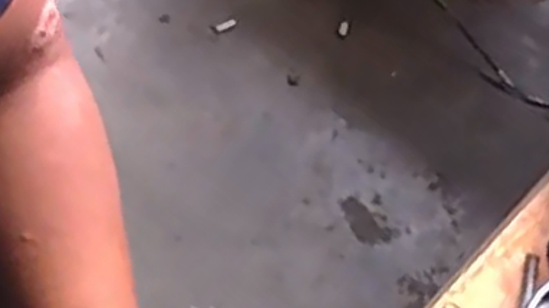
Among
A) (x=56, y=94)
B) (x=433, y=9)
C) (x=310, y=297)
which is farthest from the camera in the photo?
(x=433, y=9)

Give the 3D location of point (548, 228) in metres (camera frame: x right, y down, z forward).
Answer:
(0.187, 0.051, 0.622)

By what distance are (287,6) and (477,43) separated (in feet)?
1.067

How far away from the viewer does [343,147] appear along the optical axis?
1.416m

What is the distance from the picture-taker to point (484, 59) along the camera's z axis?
4.953 ft

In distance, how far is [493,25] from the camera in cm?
156.3

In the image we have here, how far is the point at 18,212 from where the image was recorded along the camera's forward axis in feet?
1.308

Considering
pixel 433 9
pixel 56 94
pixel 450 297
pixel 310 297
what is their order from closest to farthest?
pixel 56 94 → pixel 450 297 → pixel 310 297 → pixel 433 9

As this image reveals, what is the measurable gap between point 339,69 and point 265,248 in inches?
12.90

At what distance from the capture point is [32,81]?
397mm

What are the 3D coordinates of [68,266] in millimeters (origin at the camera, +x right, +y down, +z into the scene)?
(-90, 49, 406)

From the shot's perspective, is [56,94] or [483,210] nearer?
[56,94]

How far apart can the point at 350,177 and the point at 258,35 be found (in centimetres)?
29.3

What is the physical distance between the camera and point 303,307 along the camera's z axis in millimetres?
1332

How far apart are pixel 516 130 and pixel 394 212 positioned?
9.44 inches

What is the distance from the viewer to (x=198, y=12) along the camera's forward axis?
1.530 metres

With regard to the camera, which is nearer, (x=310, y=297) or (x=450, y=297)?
(x=450, y=297)

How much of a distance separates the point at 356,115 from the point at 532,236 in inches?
33.67

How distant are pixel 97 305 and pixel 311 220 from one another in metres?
0.994

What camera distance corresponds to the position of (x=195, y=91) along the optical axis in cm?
148.0

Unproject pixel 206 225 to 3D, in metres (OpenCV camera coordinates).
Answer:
(-0.101, 0.107, 1.384)

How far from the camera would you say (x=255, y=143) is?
145.1 centimetres
